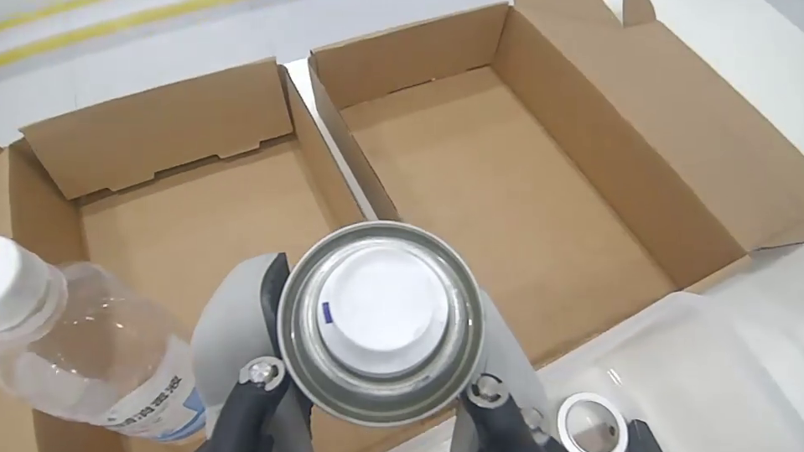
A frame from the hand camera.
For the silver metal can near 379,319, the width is 51 millimeters.
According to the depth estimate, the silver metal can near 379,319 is 94 millimeters from the camera.
